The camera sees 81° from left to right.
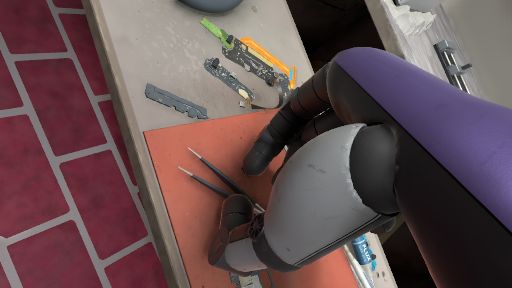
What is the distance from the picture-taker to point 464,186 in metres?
0.086

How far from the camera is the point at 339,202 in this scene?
12.9cm

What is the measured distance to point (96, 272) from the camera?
0.802 m

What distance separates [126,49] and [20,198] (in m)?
0.700

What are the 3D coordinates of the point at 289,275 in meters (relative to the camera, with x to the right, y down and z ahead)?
(0.035, 0.136, 0.312)

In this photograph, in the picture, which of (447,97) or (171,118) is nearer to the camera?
(447,97)

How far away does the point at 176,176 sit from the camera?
262 millimetres

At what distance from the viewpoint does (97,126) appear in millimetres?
925

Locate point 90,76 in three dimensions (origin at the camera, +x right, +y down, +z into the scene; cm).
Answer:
(-52.7, -21.5, 96.0)

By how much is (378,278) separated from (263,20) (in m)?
0.401

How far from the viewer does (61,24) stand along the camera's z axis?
95.2cm

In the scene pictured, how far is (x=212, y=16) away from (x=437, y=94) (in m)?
0.309

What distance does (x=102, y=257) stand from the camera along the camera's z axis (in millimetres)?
822

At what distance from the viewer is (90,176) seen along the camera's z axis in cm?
86.7

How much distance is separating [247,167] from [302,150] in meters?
0.142

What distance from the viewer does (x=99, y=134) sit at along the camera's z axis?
92.1 cm

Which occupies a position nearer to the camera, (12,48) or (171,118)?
(171,118)

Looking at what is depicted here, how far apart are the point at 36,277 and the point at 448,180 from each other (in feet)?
2.980

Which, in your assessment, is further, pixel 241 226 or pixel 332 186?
pixel 241 226

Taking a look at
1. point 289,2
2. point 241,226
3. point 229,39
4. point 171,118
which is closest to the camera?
point 241,226

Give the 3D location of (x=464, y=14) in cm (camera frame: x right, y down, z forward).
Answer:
(51.9, -32.3, 75.1)

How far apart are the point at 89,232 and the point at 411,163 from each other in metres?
0.908

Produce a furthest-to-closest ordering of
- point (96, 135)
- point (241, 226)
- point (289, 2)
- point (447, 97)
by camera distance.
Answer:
point (96, 135), point (289, 2), point (241, 226), point (447, 97)
